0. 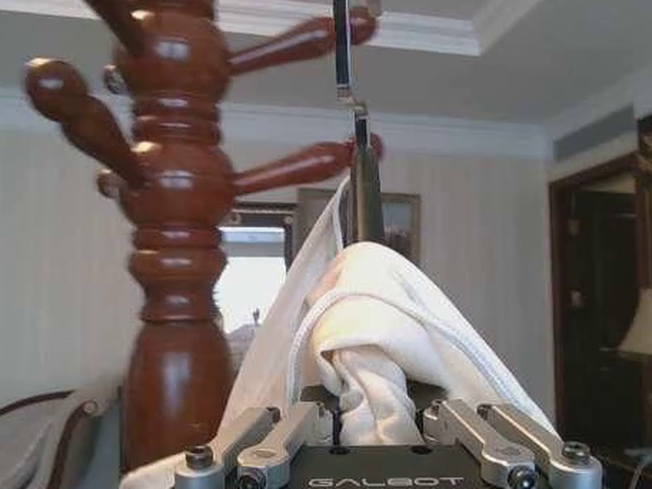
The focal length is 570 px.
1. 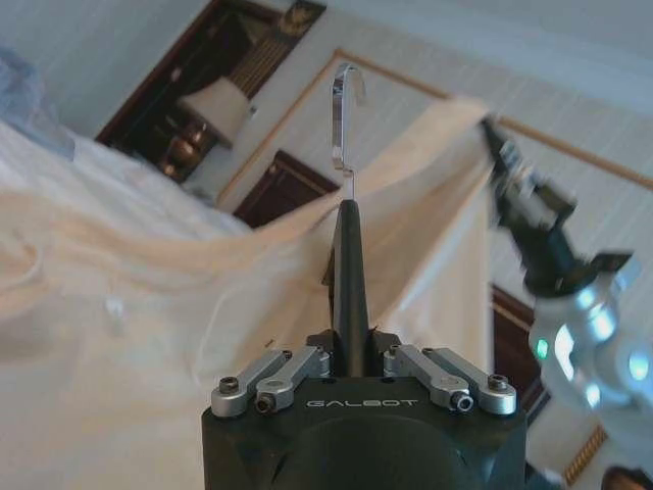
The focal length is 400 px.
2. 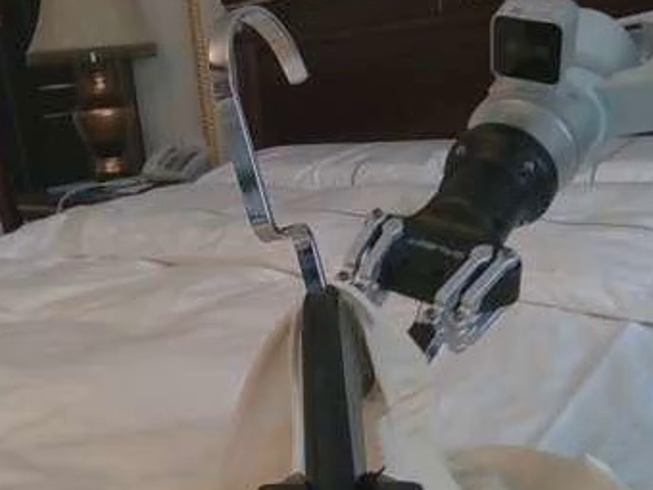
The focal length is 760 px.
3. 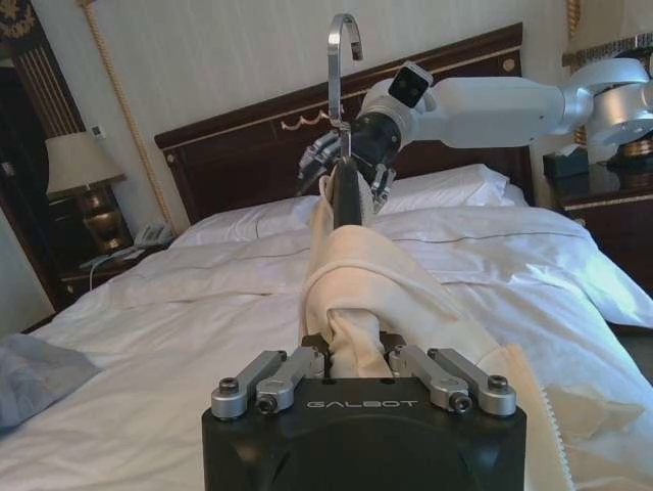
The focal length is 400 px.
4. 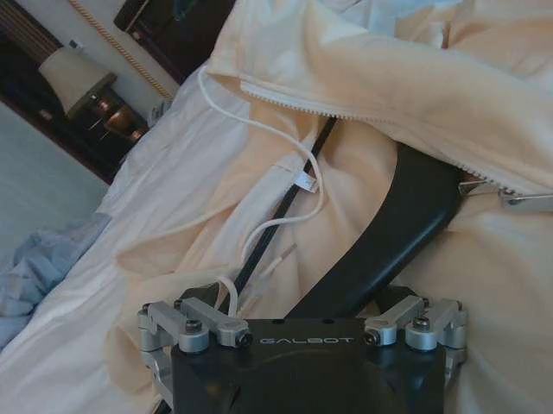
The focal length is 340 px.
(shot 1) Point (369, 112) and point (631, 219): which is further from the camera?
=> point (369, 112)
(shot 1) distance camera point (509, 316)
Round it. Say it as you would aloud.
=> six feet
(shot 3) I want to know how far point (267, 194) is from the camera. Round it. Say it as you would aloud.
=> seven feet
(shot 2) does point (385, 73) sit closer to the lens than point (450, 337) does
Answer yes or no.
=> no
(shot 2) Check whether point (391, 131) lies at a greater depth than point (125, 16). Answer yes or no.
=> no
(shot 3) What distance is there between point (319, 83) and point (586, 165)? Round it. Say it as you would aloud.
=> four feet
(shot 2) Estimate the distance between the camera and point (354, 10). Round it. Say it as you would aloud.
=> seven feet
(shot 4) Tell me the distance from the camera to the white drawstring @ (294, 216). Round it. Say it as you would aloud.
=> one foot
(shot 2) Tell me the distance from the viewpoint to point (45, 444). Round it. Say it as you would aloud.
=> two feet
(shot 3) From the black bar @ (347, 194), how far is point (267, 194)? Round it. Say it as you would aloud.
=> seven feet
